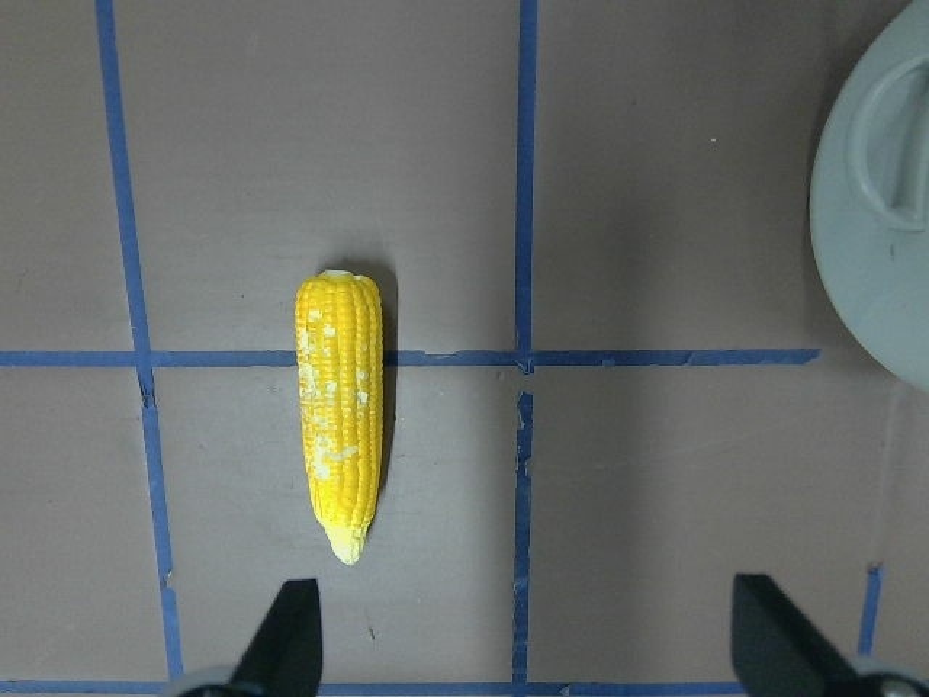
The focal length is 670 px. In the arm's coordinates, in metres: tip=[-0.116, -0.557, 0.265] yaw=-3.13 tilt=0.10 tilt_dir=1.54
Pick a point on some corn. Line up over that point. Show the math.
Corn: pixel (340, 423)
Going straight down, the gripper lands at: (490, 354)
Error right in the picture ≈ -0.089 m
Error up in the picture ≈ -0.031 m
Picture right, in the arm's axes = (cos(yaw), sin(yaw)) = (cos(-3.13), sin(-3.13)) = (-1.000, -0.012)
Picture up, in the arm's axes = (-sin(yaw), cos(yaw)) = (0.012, -1.000)
Move = error right × picture right + error up × picture up = -0.089 × (-1.000, -0.012) + (-0.031) × (0.012, -1.000) = (0.089, 0.032) m
Goal = tip + move = (-0.116, -0.557) + (0.089, 0.032) = (-0.027, -0.525) m
Distance to move = √(0.089² + 0.032²) = 0.095 m
Lined up before moving (within 0.02 m)? 0.095 ≥ 0.02, so no
